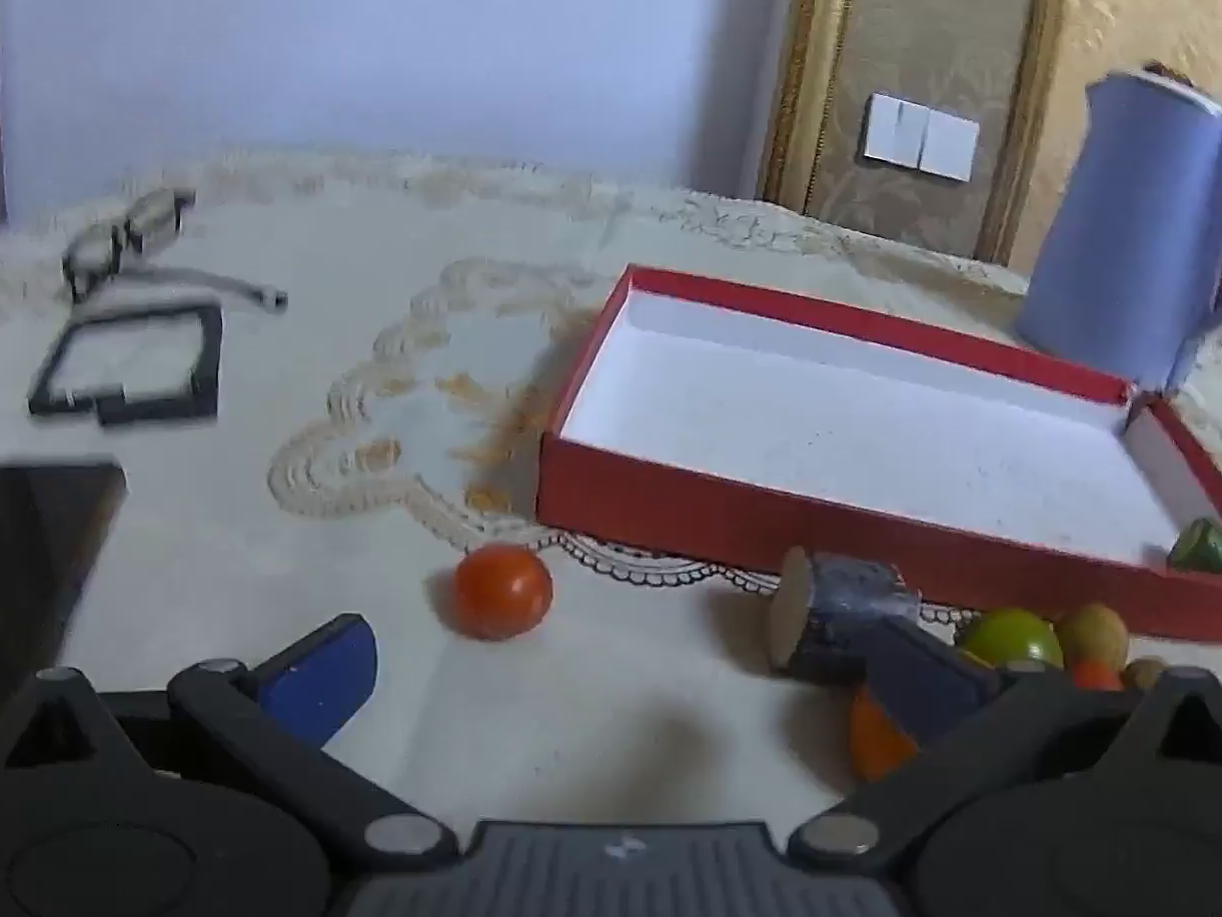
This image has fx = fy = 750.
Q: Sweeping your eyes left to right across the picture, which one do you see second, the red tomato located at (502, 585) or the green fruit located at (1008, 635)?
Options: the red tomato | the green fruit
A: the green fruit
Q: If a hand at the photo's centre retreats from the green fruit located at (1008, 635), does it go left or right?
Options: left | right
A: left
